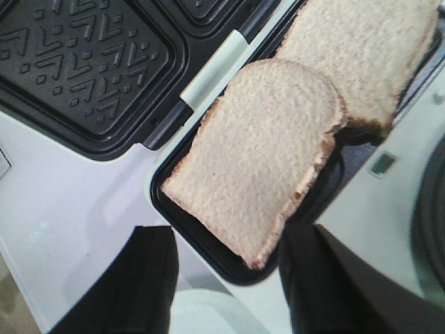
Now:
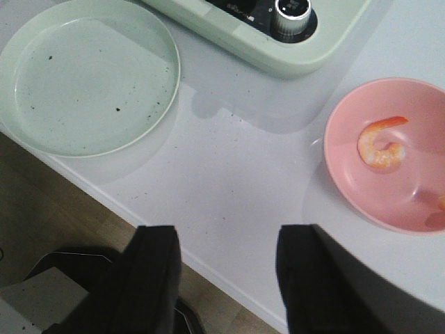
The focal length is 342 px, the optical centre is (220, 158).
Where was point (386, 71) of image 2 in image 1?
out of view
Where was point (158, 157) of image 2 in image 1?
out of view
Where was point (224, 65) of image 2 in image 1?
out of view
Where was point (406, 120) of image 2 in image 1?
out of view
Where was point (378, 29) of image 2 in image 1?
out of view
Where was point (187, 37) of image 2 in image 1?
out of view
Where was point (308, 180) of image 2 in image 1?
out of view
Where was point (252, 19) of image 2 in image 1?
out of view
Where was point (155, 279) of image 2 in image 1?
on the gripper
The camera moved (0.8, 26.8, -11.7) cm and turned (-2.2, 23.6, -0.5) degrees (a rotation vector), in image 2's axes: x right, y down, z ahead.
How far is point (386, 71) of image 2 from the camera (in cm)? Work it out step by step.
In image 1: out of view, so can't triangulate
Depth ≈ 36.8 cm
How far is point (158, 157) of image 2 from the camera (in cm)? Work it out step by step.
In image 1: out of view, so can't triangulate
Depth ≈ 34.0 cm
